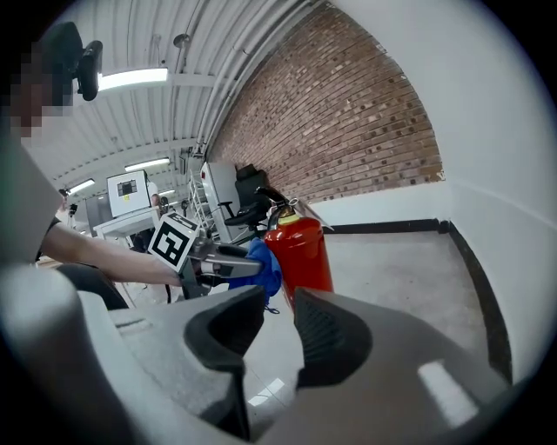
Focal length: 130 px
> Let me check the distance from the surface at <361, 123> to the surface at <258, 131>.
Roughly 4.6ft in a straight line.
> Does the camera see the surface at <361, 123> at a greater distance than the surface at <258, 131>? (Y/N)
N.
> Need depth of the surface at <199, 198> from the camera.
It's roughly 10.0ft from the lens.
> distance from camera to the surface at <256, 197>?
5.8ft, roughly.
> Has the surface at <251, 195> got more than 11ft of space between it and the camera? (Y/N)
N.
